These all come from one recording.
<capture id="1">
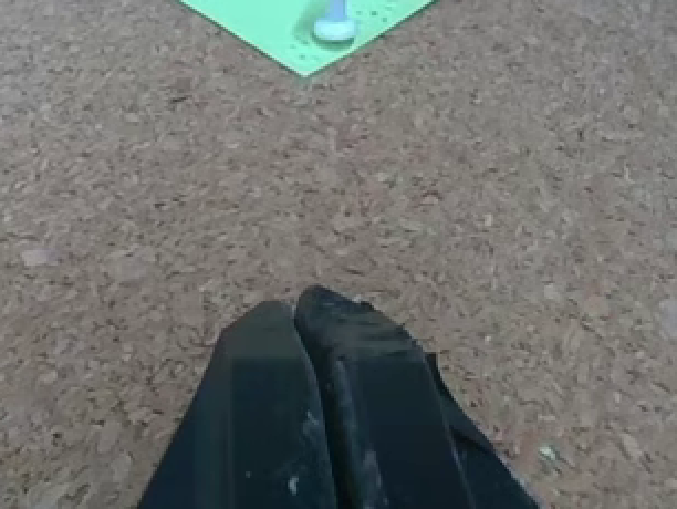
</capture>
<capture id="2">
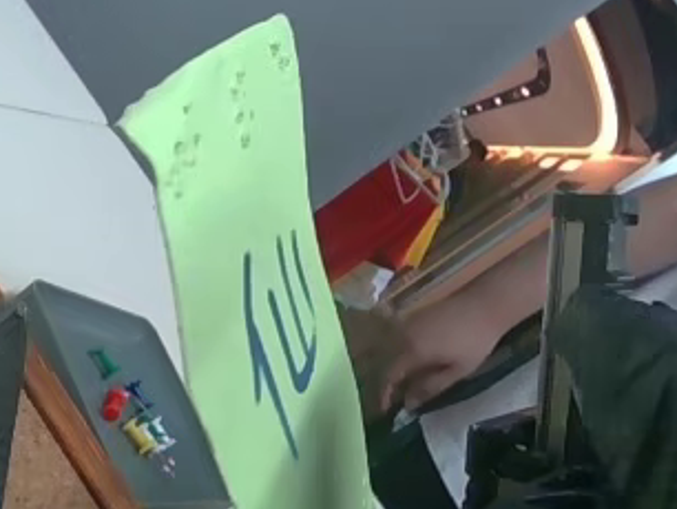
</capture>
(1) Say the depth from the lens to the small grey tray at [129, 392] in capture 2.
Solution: ~0.333 m
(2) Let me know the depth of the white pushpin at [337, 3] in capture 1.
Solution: ~0.160 m
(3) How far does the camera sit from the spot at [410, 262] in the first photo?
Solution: ~0.122 m
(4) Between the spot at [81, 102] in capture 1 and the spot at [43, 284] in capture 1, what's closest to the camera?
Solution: the spot at [43, 284] in capture 1
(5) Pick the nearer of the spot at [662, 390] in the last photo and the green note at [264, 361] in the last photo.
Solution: the spot at [662, 390] in the last photo
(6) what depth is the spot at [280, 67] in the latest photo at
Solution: ~0.118 m
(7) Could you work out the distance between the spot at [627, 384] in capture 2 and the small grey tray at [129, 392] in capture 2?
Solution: ~0.268 m
